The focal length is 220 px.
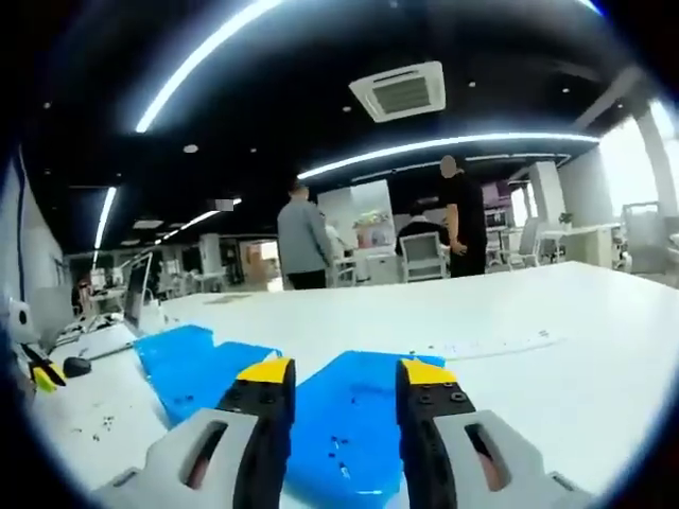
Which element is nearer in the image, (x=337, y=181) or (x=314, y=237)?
(x=314, y=237)

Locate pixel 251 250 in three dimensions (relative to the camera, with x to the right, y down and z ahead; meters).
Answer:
(-1.894, -0.111, 4.309)

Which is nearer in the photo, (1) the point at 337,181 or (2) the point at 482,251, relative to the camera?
(2) the point at 482,251

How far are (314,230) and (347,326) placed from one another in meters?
1.247

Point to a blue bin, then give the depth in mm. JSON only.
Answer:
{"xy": [350, 435], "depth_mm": 161}

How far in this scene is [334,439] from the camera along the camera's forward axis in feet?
0.512

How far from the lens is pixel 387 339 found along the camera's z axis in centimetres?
38.7

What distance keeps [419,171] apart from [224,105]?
3919mm

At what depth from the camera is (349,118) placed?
2466mm

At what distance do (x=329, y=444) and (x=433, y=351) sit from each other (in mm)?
221

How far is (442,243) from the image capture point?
7.779 ft

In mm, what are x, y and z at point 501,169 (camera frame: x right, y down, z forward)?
(3339, -1860, 3661)

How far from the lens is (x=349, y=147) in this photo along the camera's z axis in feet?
10.743

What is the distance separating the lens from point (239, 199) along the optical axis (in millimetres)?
4431

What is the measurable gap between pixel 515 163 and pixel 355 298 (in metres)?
5.037

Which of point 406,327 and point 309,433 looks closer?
point 309,433

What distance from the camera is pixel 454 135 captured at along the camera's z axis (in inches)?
112.80

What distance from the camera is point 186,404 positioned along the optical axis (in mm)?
193
